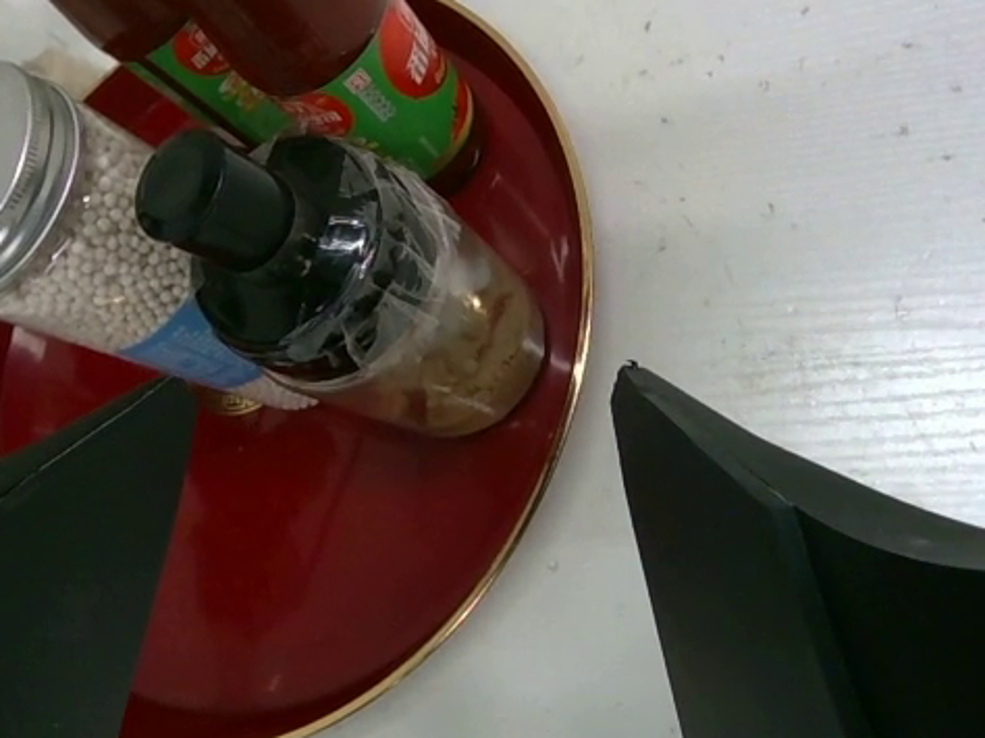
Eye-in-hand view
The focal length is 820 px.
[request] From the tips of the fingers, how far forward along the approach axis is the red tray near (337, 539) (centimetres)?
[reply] The red tray is 3.3 cm ahead.
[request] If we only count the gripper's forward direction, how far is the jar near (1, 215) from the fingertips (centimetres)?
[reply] About 4.3 cm along the axis.
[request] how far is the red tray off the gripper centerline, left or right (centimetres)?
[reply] Looks like 2.6 cm to the left.
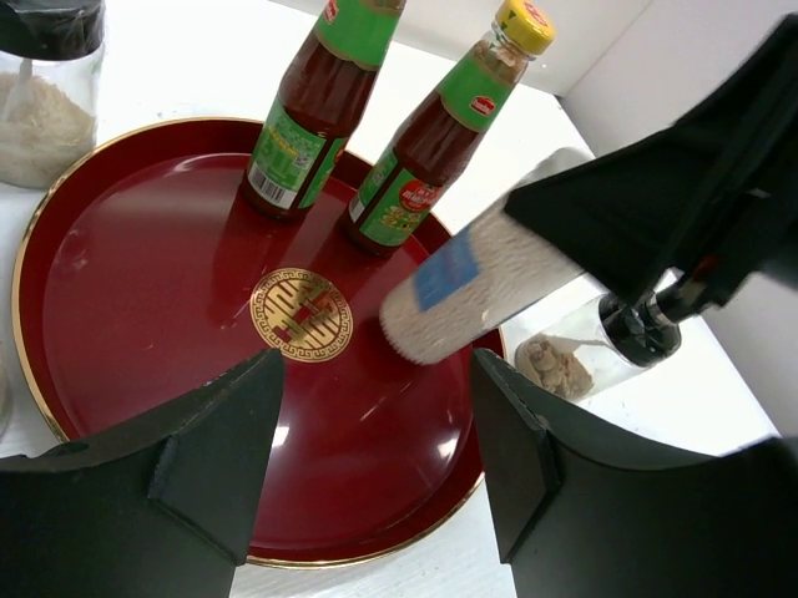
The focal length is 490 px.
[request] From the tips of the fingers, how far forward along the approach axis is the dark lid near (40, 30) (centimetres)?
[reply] The dark lid near (40, 30) is 14.0 cm ahead.
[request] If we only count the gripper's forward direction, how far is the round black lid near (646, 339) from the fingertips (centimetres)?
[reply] About 10.6 cm along the axis.
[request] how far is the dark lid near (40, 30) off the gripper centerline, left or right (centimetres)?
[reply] Looks like 14.5 cm to the left.
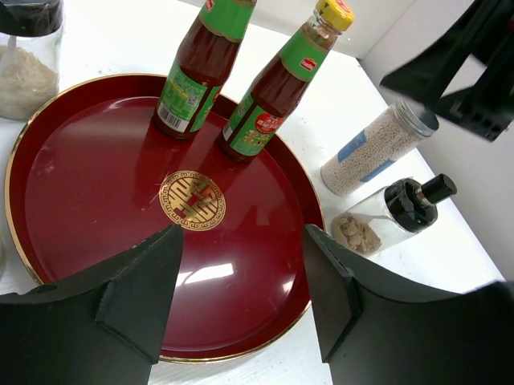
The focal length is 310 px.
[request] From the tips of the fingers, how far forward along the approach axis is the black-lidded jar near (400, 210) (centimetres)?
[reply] The black-lidded jar near (400, 210) is 11.5 cm ahead.
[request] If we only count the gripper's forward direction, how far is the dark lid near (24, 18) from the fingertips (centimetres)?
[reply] About 14.1 cm along the axis.
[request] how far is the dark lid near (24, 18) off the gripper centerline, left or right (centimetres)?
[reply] Looks like 14.6 cm to the left.
